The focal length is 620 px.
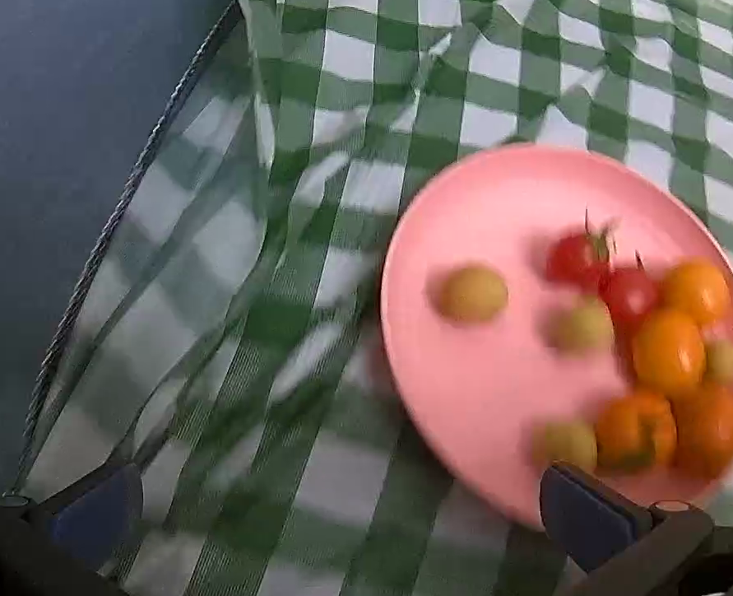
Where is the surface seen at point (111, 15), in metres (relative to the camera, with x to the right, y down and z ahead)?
(-0.104, -0.118, 0.219)

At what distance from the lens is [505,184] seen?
1.011 ft

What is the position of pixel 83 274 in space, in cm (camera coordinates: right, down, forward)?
(-11.9, -1.1, 23.9)

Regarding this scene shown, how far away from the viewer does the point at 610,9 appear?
40.9 cm

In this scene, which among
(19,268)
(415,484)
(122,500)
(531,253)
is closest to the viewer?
(122,500)

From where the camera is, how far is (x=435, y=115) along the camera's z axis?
1.138 ft

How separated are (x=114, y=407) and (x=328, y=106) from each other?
205 millimetres

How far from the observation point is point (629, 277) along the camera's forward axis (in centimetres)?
27.8

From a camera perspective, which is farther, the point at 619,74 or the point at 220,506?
the point at 619,74

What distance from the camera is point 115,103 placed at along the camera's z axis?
0.238m

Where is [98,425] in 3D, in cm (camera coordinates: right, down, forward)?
(-10.1, 4.8, 21.3)

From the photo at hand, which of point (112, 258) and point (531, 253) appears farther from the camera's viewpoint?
point (531, 253)

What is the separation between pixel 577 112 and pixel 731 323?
163mm

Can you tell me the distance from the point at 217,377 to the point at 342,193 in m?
0.117

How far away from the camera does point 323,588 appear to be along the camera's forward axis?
8.97 inches

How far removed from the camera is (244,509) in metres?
0.236

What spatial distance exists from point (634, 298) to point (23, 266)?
264 millimetres

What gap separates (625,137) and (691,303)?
0.136 metres

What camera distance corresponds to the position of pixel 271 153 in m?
0.288

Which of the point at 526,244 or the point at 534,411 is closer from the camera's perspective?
the point at 534,411

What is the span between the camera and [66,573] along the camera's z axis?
68 mm

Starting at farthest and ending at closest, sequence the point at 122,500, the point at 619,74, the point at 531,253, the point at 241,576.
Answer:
the point at 619,74, the point at 531,253, the point at 241,576, the point at 122,500

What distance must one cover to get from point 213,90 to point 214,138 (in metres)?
0.036
